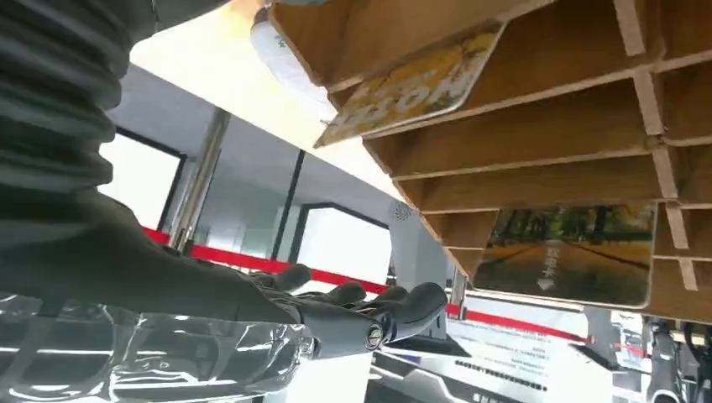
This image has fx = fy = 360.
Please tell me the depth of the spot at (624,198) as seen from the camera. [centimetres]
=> Roughly 12.4 centimetres.
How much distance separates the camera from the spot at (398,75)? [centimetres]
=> The depth is 11.7 centimetres.
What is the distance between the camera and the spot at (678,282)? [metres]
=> 0.145 metres.
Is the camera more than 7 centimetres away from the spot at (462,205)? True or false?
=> True.
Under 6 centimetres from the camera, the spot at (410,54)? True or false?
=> False.
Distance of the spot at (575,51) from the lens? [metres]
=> It's about 0.102 metres away.
